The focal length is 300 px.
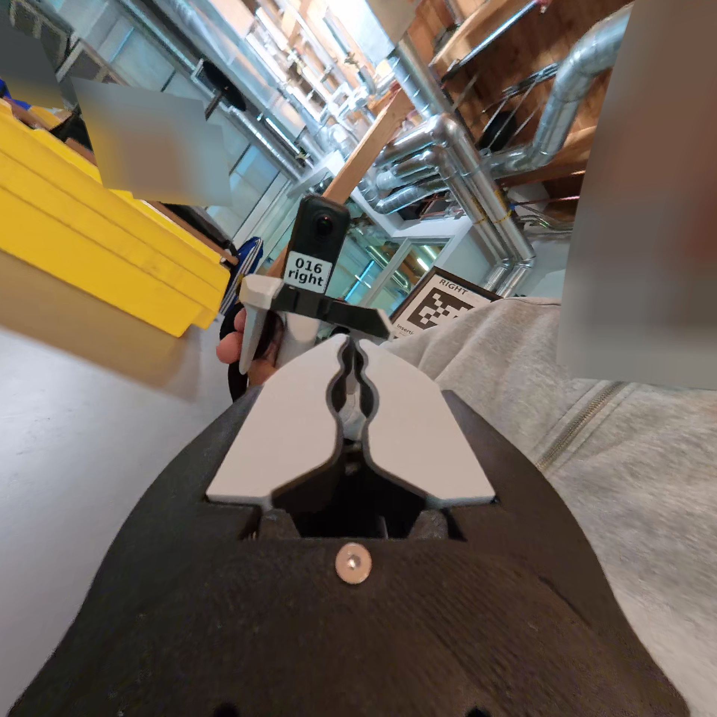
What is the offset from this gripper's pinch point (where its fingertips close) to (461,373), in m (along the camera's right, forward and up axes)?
(0.119, 0.197, -0.026)

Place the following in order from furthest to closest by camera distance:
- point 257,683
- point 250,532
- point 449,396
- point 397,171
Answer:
1. point 397,171
2. point 449,396
3. point 250,532
4. point 257,683

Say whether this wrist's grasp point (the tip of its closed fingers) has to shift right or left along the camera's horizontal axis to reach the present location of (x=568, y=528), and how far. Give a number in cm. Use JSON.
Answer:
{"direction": "right", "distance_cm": 4.2}

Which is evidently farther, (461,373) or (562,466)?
(461,373)

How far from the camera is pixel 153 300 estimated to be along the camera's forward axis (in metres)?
0.33

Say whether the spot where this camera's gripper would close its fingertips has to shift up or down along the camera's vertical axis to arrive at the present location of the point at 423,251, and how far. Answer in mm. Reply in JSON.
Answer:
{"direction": "up", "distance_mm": 1552}

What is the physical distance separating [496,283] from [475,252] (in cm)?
42.1

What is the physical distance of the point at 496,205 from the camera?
2587 millimetres

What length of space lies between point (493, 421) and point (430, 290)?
0.73m

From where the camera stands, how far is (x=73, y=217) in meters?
0.28

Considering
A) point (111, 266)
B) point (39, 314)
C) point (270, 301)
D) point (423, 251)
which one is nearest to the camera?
point (270, 301)

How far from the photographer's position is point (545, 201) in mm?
2869

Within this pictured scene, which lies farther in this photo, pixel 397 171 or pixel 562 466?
pixel 397 171

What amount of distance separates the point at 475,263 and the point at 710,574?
139.34 inches

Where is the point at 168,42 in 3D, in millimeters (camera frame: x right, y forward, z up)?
(-2818, 4455, 4676)

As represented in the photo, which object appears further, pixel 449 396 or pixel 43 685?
pixel 449 396

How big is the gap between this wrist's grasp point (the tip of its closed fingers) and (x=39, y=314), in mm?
255

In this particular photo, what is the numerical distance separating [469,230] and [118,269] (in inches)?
136.13

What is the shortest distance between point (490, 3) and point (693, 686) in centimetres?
336.2

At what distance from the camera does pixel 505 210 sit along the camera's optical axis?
260.3 centimetres

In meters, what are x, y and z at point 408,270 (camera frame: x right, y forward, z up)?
(0.809, 4.846, 1.423)

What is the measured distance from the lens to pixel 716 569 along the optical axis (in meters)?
0.16

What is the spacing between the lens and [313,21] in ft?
10.95

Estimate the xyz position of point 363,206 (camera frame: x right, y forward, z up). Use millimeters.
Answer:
(77, 4251, 2145)

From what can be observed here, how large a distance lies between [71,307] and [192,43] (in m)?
6.54

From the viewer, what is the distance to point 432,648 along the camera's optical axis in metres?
0.04

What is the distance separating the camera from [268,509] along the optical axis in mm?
63
